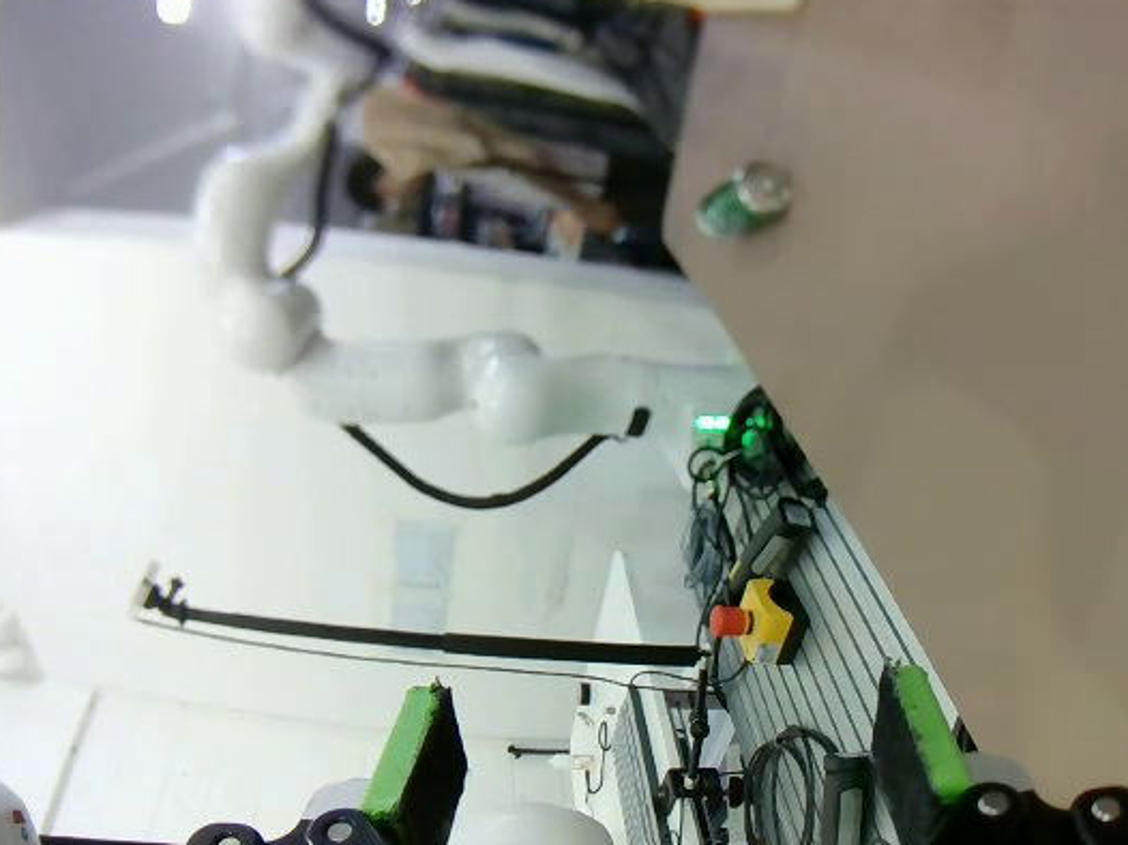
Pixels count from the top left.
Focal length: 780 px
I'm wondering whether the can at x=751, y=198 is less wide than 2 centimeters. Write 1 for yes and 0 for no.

0

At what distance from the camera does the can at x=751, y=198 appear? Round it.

Roughly 69 centimeters

